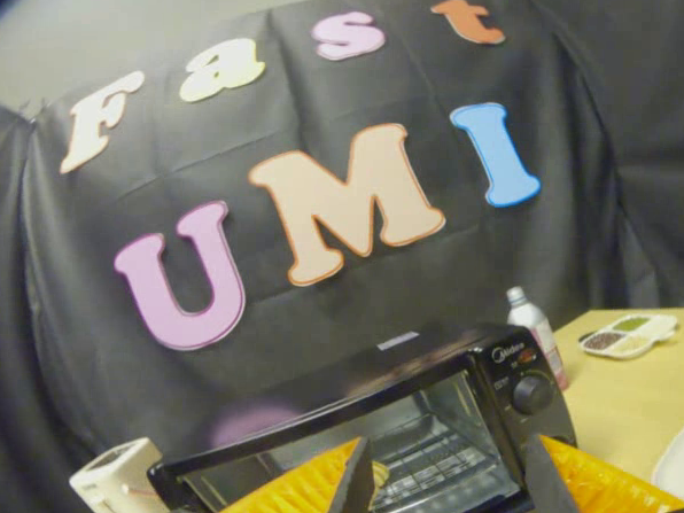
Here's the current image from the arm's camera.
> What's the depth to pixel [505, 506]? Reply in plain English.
The camera is separated from pixel [505, 506] by 228 millimeters.
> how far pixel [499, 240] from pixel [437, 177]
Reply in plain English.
The vector from pixel [499, 240] to pixel [437, 177] has a length of 228 millimeters.
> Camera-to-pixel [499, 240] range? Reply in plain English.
The camera is separated from pixel [499, 240] by 833 millimeters.
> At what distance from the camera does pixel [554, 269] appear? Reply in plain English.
From the viewpoint of this photo, pixel [554, 269] is 817 millimeters away.
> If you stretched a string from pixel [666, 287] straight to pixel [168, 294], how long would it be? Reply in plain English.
Taking depth into account, pixel [666, 287] and pixel [168, 294] are 1303 millimeters apart.
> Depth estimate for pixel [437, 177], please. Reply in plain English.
Judging by eye, pixel [437, 177] is 845 millimeters from the camera.
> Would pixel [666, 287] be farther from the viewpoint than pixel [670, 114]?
yes
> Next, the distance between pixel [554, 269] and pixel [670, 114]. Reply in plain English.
The distance from pixel [554, 269] to pixel [670, 114] is 593 millimeters.
